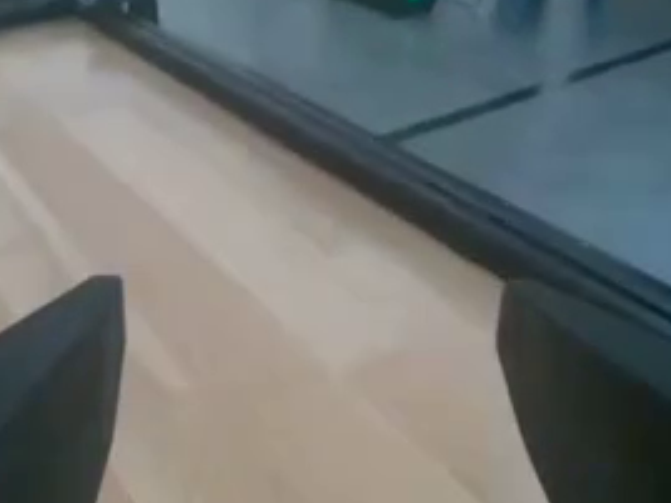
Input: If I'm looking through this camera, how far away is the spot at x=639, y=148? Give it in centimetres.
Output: 238.6 cm.
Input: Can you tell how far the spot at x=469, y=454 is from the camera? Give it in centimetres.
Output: 29.0 cm.
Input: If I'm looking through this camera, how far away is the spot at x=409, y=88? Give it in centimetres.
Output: 267.1 cm.
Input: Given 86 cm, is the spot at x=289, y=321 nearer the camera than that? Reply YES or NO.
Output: YES.
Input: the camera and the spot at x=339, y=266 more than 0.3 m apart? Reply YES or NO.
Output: YES.
